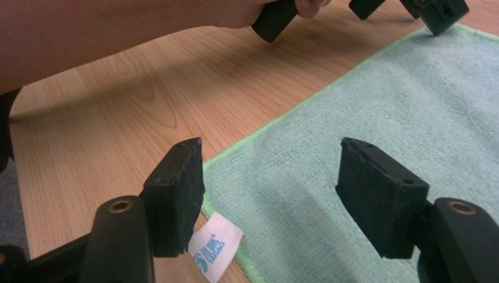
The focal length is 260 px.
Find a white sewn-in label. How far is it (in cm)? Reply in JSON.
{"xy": [215, 241], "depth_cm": 12.5}
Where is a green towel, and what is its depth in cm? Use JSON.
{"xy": [413, 103], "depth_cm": 16.5}
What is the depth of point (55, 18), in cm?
14.2
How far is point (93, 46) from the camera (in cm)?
16.3
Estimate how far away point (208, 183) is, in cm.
14.6
